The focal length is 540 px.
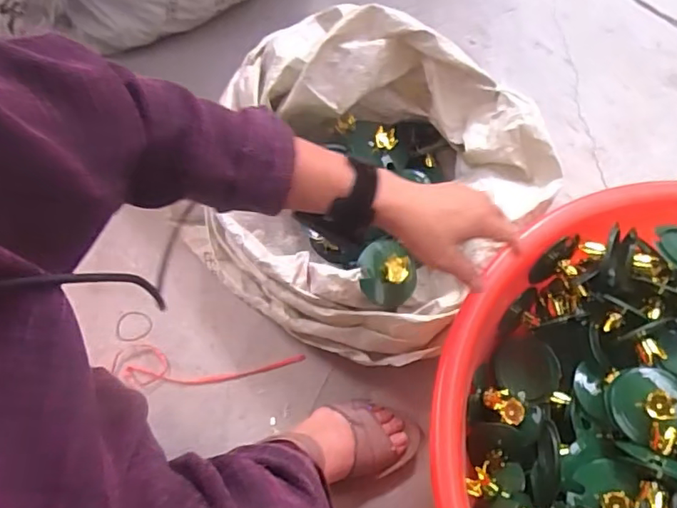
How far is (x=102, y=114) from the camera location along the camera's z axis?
1.068 ft

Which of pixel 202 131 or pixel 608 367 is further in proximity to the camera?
pixel 608 367

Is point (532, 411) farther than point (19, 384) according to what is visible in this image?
Yes

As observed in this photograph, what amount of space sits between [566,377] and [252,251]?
1.269 feet

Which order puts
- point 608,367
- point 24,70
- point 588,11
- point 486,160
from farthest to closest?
1. point 588,11
2. point 486,160
3. point 608,367
4. point 24,70

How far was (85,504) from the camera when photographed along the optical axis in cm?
24.6

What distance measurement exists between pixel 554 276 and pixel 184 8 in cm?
69.8

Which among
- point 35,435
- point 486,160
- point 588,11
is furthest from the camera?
point 588,11

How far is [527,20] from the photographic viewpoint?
3.098ft

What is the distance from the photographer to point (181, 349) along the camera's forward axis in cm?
73.2

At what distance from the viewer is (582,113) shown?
868 mm

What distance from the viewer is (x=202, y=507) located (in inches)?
11.40

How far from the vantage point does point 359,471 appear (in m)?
0.634

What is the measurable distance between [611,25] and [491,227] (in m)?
0.710

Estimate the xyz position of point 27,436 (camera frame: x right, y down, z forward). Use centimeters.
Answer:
(-13.9, 8.2, 25.4)

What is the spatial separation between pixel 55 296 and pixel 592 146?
32.21 inches

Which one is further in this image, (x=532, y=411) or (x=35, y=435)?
(x=532, y=411)

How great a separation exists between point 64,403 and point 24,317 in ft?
0.145

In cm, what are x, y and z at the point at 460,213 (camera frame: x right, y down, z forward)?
(10.1, -3.2, 43.8)

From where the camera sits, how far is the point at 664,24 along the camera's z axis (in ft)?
3.076

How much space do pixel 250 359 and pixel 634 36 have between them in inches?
33.58

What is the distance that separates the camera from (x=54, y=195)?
0.954 feet

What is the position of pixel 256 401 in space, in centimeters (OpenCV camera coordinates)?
(-10.3, 19.0, 70.1)
